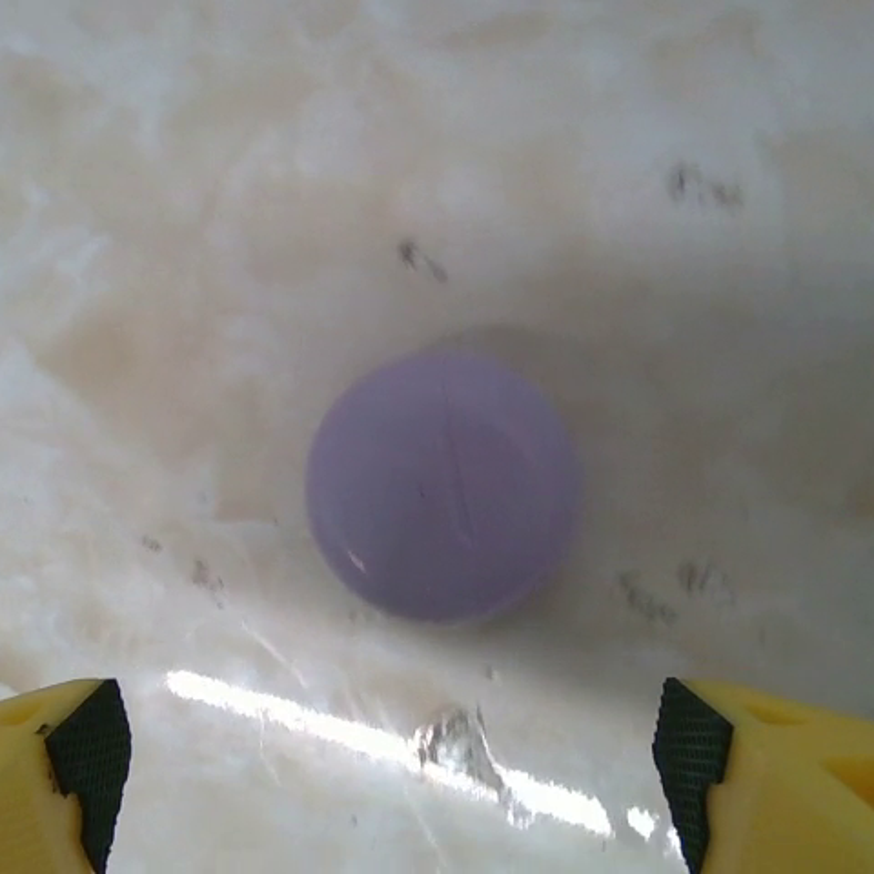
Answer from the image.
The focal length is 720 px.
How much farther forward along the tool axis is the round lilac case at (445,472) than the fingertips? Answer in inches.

Around 2.0 inches.

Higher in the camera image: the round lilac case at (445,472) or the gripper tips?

The round lilac case at (445,472).

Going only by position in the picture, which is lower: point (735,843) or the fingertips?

Point (735,843).

